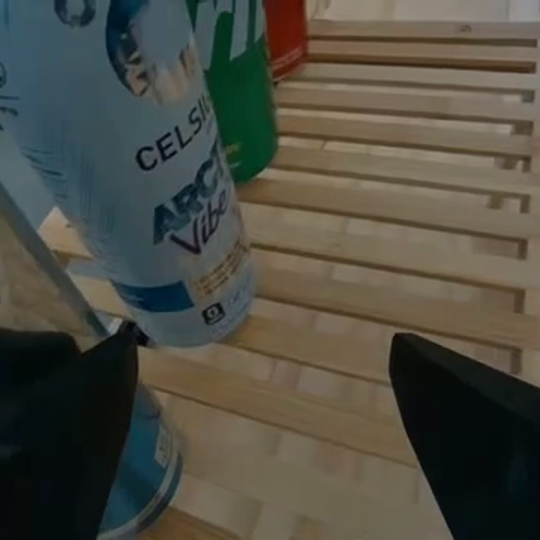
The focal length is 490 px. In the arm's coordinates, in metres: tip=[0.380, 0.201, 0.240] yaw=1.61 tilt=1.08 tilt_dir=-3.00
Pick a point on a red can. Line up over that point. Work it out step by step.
Red can: pixel (294, 51)
Spot straight below the gripper: (306, 476)
Error right in the picture: about 0.022 m (measured parallel to the ground, though from here the point appears left of the landing spot)
Error up in the picture: about 0.241 m
Picture right, in the arm's axes = (cos(yaw), sin(yaw)) = (cos(1.61), sin(1.61)) = (-0.039, 0.999)
Picture up, in the arm's axes = (-sin(yaw), cos(yaw)) = (-0.999, -0.039)
Move = error right * picture right + error up * picture up = 0.022 * (-0.039, 0.999) + 0.241 * (-0.999, -0.039) = (-0.242, 0.013) m
Goal = tip + move = (0.380, 0.201) + (-0.242, 0.013) = (0.138, 0.214) m
Length of the move = sqrt((-0.242)^2 + 0.013^2) = 0.242 m
Lined up before moving (within 0.02 m)? 0.242 >= 0.02, so no
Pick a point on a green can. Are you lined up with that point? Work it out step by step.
Green can: pixel (237, 105)
Spot straight below the gripper: (306, 476)
Error right in the picture: about -0.010 m
Error up in the picture: about 0.139 m
Picture right, in the arm's axes = (cos(yaw), sin(yaw)) = (cos(1.61), sin(1.61)) = (-0.039, 0.999)
Picture up, in the arm's axes = (-sin(yaw), cos(yaw)) = (-0.999, -0.039)
Move = error right * picture right + error up * picture up = -0.010 * (-0.039, 0.999) + 0.139 * (-0.999, -0.039) = (-0.138, -0.015) m
Goal = tip + move = (0.380, 0.201) + (-0.138, -0.015) = (0.242, 0.186) m
Length of the move = sqrt((-0.138)^2 + (-0.015)^2) = 0.139 m
Lined up (within 0.02 m)? 0.139 >= 0.02, so no
